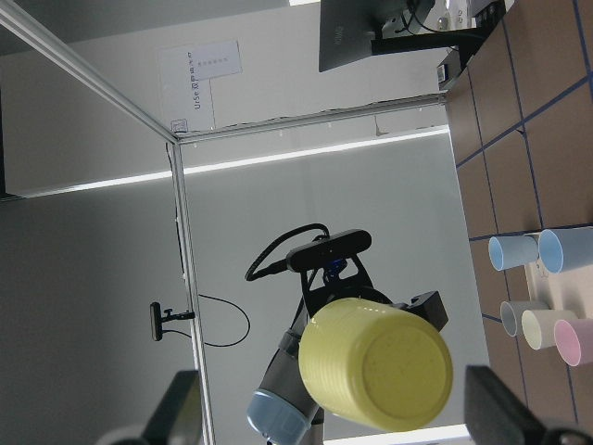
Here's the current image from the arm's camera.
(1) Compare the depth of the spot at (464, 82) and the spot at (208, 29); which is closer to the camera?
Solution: The spot at (464, 82) sits closer.
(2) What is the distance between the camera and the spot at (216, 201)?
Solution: Approximately 2.49 meters.
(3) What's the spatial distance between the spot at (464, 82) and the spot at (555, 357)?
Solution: The distance is about 0.75 meters.
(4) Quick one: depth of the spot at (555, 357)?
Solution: 0.94 meters or so.
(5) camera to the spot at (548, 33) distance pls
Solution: 0.78 meters.
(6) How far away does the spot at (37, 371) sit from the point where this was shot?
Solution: About 2.49 meters from the camera.
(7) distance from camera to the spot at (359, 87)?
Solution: Its depth is about 2.50 meters.
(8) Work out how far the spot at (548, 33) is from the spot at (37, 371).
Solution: Roughly 2.90 meters in a straight line.
